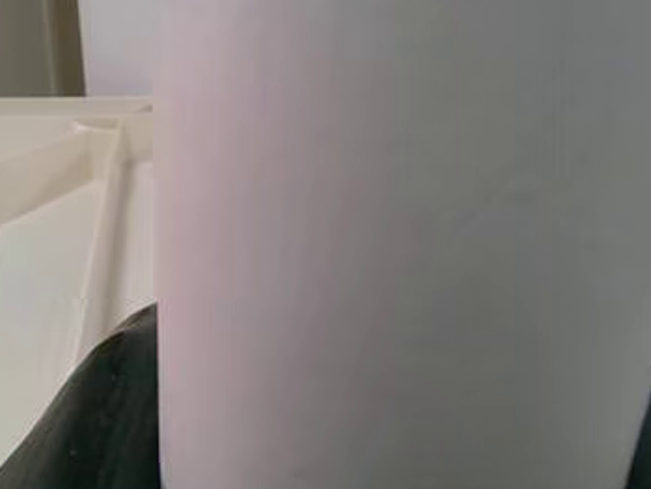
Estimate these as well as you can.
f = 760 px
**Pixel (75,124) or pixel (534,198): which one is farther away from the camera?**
pixel (75,124)

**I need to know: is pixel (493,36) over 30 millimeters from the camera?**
yep

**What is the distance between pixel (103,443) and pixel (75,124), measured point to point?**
~345 millimeters

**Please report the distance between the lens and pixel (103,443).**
~60 millimeters

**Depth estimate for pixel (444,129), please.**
~53 millimeters

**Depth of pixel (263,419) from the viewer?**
~53 millimeters

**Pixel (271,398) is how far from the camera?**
~53 millimeters

